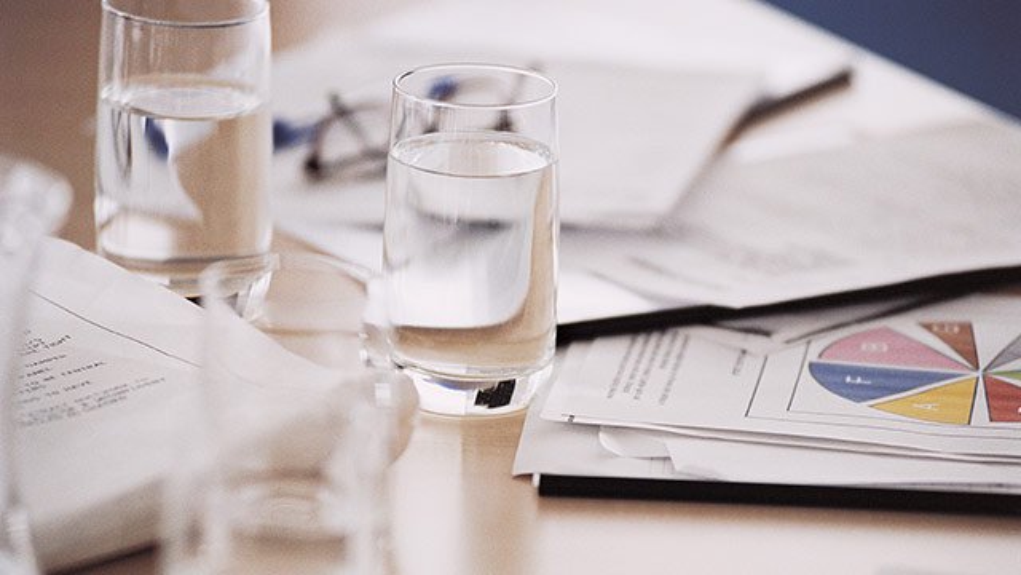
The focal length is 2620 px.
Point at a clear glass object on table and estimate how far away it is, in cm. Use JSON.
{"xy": [471, 233], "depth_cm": 92.9}
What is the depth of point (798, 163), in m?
1.236
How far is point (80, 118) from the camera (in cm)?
123.2
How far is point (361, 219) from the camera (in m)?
1.137
